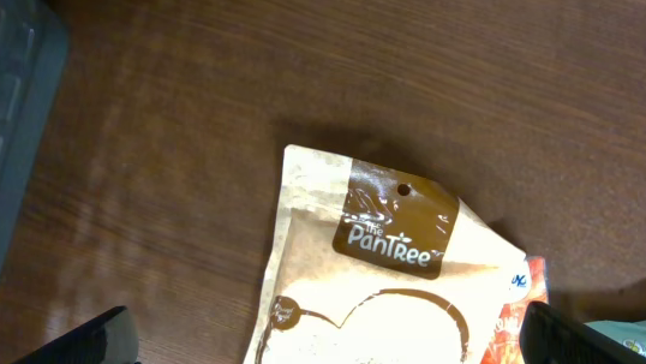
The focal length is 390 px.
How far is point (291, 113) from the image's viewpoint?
10.88 inches

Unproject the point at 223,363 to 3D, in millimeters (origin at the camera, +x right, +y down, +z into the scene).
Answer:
(-69, 127, 270)

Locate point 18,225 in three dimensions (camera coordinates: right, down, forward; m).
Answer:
(-0.219, 0.031, 0.282)

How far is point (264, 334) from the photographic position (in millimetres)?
264

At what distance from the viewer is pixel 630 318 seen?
0.258 metres

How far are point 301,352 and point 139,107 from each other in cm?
20.6

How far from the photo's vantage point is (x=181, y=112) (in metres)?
0.280

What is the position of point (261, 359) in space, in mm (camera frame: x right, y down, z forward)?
(-42, 121, 264)

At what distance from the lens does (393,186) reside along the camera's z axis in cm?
24.0

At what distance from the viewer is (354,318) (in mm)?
251

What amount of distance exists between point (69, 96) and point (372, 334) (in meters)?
0.271

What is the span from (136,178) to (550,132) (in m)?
0.293

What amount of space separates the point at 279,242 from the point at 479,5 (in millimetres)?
218

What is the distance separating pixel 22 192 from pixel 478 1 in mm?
352

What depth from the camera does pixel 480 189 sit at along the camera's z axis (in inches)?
10.53

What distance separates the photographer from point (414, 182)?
236mm

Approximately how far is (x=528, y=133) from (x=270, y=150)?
181 mm

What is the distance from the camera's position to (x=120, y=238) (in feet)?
0.911
